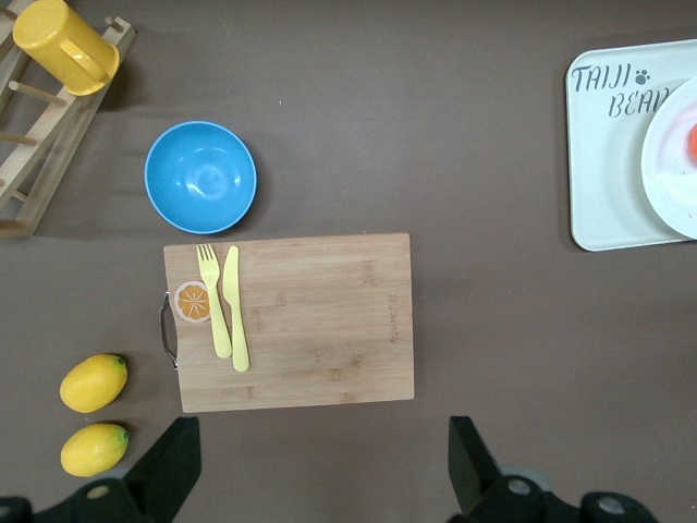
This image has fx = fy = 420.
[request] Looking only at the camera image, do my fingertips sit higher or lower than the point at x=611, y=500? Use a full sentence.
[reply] The fingertips are higher in the camera image.
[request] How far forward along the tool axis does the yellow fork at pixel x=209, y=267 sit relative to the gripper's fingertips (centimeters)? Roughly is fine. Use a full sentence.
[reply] For the fingertips to be even with the yellow fork at pixel x=209, y=267, the arm must advance 40 cm.
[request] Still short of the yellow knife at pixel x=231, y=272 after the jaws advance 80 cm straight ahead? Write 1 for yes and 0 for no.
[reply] 0
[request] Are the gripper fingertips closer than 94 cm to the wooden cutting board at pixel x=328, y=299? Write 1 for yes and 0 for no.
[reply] 1
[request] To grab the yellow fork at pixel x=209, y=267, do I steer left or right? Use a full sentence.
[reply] The yellow fork at pixel x=209, y=267 lies to the gripper's left.
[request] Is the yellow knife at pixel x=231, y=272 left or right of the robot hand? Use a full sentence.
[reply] To grasp the yellow knife at pixel x=231, y=272, the jaws have to slide left.
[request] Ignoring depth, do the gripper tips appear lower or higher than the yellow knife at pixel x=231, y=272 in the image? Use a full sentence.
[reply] In the image, the gripper tips appear lower than the yellow knife at pixel x=231, y=272.
